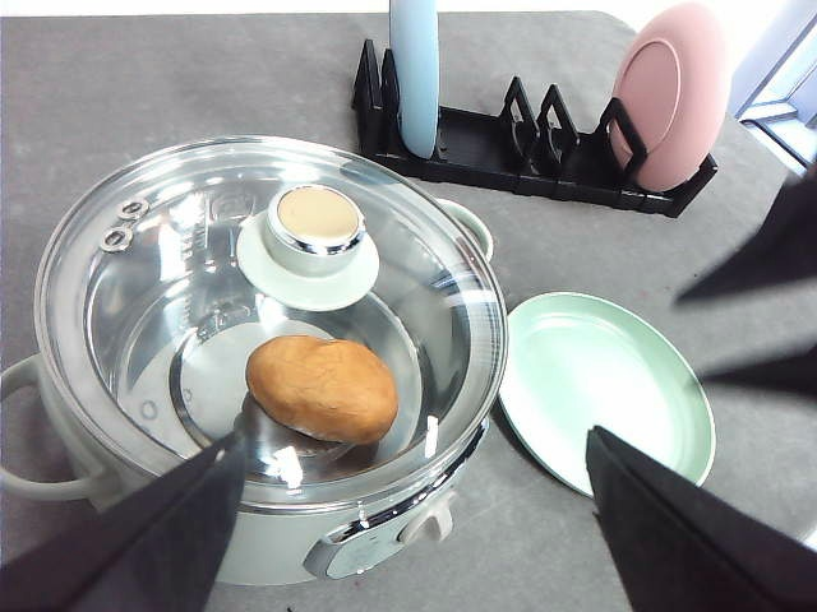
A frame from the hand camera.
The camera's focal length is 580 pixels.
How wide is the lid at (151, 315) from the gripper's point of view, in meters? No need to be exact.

0.24 m.

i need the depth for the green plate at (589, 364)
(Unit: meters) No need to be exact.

0.54 m.

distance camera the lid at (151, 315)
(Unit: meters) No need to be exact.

0.35 m.

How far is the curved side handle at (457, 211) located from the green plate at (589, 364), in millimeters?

213 mm.

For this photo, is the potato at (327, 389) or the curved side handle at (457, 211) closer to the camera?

The potato.

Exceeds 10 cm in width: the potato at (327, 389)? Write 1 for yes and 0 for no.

0

